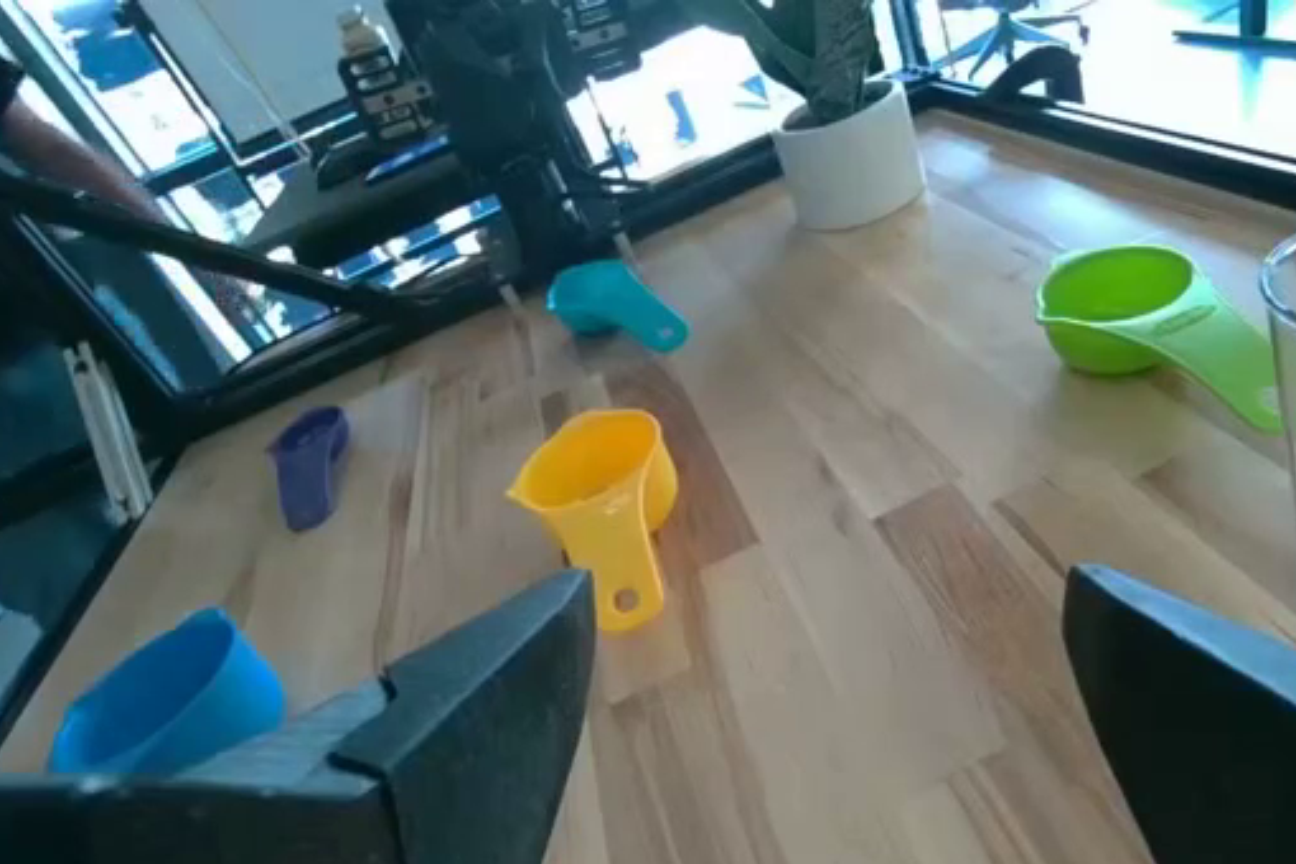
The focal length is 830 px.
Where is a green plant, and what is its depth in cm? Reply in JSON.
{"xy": [814, 47], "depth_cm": 52.6}
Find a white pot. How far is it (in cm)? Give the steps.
Position in the image: (855, 176)
Endpoints: (786, 180), (914, 138)
Size in the image = √((914 - 786)² + (180 - 138)²) = 135 px
Actual size ≈ 9.4 cm
Distance from the camera = focal length · actual size / size in the image = 830 · 9.4 / 135 = 57.8 cm
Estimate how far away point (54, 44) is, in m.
2.846
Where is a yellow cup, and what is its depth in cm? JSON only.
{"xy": [588, 471], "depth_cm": 39.5}
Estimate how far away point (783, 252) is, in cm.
60.3
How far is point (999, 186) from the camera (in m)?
0.563
